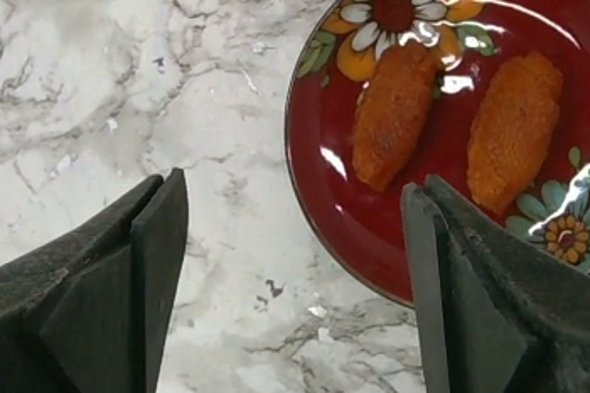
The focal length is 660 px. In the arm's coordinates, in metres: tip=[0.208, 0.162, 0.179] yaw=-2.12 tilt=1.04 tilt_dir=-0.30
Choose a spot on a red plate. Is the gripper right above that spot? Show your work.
Red plate: pixel (484, 4)
Going straight down, the gripper lands at: (456, 186)
Offset right in the picture ≈ 0.018 m
Offset up in the picture ≈ 0.079 m
Picture right, in the arm's axes = (cos(yaw), sin(yaw)) = (cos(-2.12), sin(-2.12)) = (-0.522, -0.853)
Picture up, in the arm's axes = (-sin(yaw), cos(yaw)) = (0.853, -0.522)
Move = offset right * picture right + offset up * picture up = 0.018 * (-0.522, -0.853) + 0.079 * (0.853, -0.522) = (0.058, -0.057) m
Target = tip + move = (0.208, 0.162) + (0.058, -0.057) = (0.266, 0.105) m
Length of the move = sqrt(0.058^2 + (-0.057)^2) = 0.081 m
Lined up (within 0.02 m)? 0.081 >= 0.02, so no
